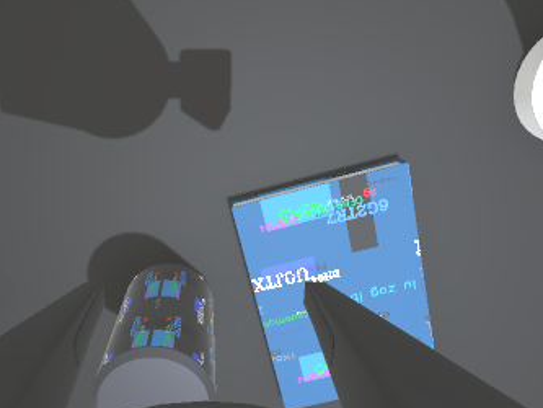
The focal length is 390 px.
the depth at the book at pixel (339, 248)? 32.2 cm
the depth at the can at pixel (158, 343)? 22.1 cm
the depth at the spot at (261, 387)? 37.2 cm
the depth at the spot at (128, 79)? 26.5 cm
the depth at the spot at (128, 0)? 24.8 cm
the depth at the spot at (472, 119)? 32.1 cm
